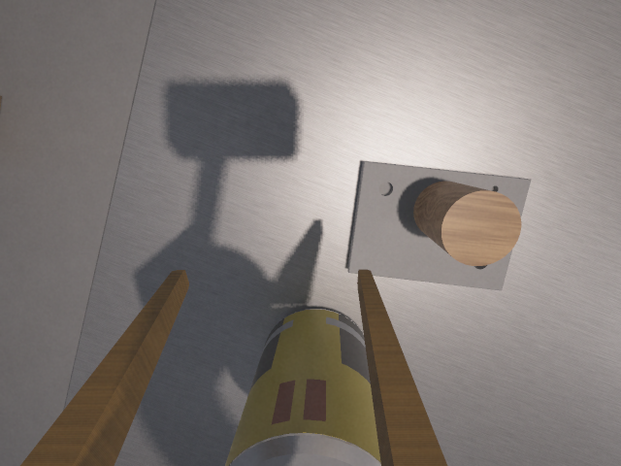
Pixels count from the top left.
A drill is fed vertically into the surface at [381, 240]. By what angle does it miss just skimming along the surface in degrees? ~90 deg
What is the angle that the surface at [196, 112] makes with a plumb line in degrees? ~90 deg
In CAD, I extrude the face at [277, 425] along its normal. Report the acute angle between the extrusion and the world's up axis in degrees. ~90 deg
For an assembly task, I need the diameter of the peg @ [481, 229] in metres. ~0.035 m
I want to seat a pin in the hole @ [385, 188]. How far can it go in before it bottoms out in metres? ~0.005 m
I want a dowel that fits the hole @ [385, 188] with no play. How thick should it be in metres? ~0.008 m
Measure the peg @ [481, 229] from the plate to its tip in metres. ~0.050 m
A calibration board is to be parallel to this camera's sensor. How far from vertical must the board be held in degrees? ~76 deg
